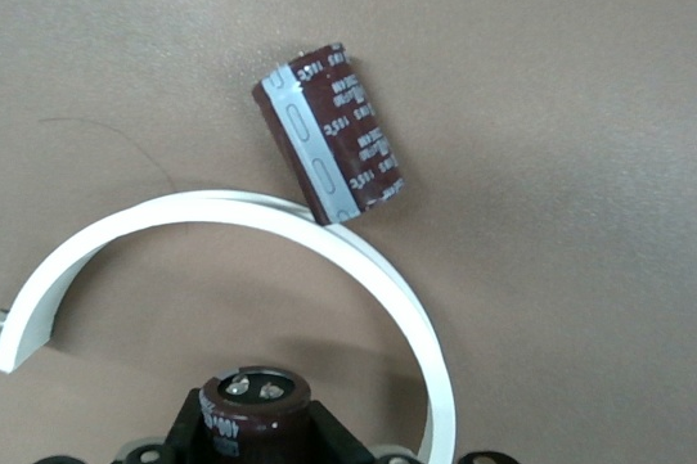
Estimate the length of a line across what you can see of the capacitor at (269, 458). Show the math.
True span ≈ 2.6 cm
Opposite edges: (210, 458), (307, 458)
Span in pixels = 307 - 210 = 97 px
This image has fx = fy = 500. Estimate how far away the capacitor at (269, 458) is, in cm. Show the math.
Distance = focal length × true span / span in pixels = 500 × 2.6 / 97 = 13.4 cm
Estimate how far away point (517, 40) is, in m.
0.151
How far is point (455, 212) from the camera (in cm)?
16.6
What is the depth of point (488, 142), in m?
0.159
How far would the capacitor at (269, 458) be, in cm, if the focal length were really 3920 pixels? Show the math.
Distance = focal length × true span / span in pixels = 3920 × 2.6 / 97 = 105.1 cm
